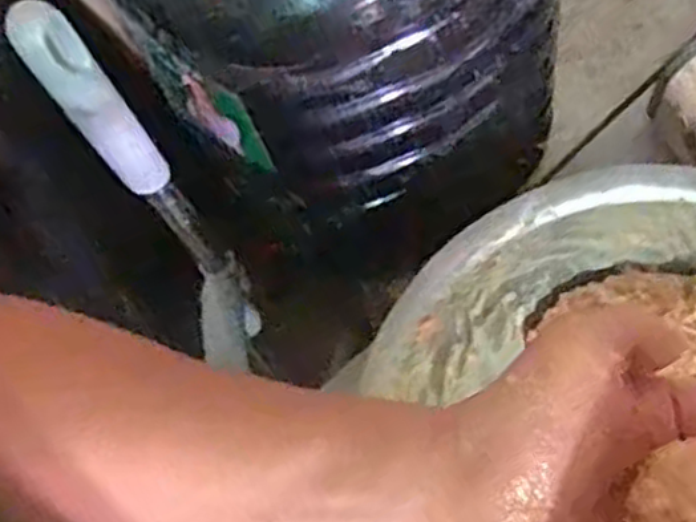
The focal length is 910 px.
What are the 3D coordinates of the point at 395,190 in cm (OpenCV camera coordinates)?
(3.0, -4.2, 57.3)

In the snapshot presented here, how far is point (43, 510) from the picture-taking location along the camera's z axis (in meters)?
0.31

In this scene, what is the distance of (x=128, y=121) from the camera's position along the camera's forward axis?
47.1 cm

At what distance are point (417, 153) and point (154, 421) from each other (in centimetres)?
28.3

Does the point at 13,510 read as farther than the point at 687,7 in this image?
No

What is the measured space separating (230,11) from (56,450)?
214 mm

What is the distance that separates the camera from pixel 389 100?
0.50m

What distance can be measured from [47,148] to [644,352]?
2.794 feet

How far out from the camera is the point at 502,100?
1.828 ft

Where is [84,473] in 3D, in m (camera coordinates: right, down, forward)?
(-0.086, 0.071, 0.313)

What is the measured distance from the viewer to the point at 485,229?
537 millimetres

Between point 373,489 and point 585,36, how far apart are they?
555 mm

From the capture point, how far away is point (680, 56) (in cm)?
58.6

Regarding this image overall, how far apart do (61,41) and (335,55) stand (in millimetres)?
115

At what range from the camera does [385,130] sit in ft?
1.71

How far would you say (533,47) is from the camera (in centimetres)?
53.9

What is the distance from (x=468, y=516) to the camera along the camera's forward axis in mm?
278

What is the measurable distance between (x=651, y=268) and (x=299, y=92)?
0.27 m

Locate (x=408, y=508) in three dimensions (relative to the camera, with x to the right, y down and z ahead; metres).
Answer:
(0.019, 0.078, 0.282)
